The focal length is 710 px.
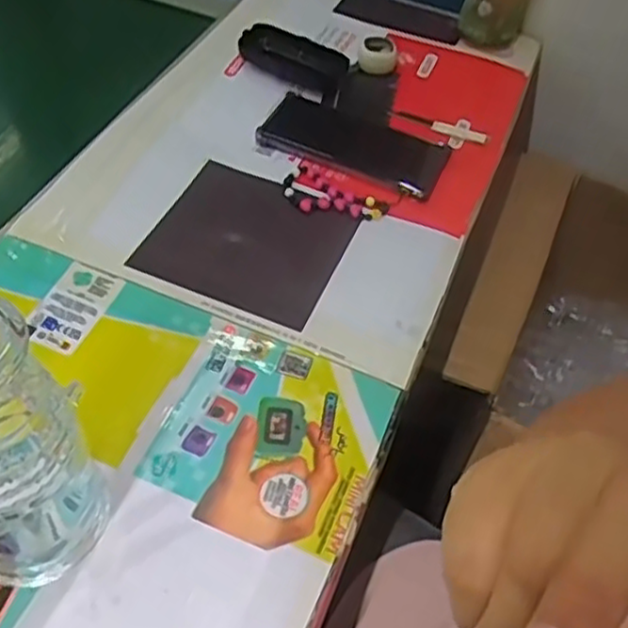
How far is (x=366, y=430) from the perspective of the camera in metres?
0.474

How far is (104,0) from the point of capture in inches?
35.25

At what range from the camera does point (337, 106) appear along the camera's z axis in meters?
0.690

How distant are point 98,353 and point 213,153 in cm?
24.0

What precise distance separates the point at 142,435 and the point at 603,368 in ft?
2.138

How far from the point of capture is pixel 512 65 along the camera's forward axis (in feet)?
2.522

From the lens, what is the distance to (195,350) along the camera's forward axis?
0.501 metres

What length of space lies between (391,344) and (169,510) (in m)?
0.192

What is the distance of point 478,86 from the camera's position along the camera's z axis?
2.324 ft

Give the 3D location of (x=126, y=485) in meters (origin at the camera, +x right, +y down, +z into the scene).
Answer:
(-0.113, 0.103, 0.431)

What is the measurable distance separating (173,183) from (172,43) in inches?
14.67

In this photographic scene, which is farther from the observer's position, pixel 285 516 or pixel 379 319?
pixel 379 319

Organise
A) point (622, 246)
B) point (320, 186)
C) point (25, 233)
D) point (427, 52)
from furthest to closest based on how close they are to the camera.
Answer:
point (622, 246) → point (427, 52) → point (320, 186) → point (25, 233)

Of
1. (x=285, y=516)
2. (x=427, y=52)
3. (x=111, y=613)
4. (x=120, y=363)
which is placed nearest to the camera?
(x=111, y=613)

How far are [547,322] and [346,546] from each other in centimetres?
60.3

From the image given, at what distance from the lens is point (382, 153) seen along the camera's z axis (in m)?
0.666

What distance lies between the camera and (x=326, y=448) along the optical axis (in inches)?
18.12

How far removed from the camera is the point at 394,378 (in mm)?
500

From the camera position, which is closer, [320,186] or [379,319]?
[379,319]

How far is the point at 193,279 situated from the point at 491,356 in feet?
0.975

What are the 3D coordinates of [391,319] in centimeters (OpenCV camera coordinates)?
(5.7, 0.4, 52.6)

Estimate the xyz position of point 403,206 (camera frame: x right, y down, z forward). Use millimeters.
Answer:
(77, -92, 606)

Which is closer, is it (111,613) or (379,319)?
(111,613)
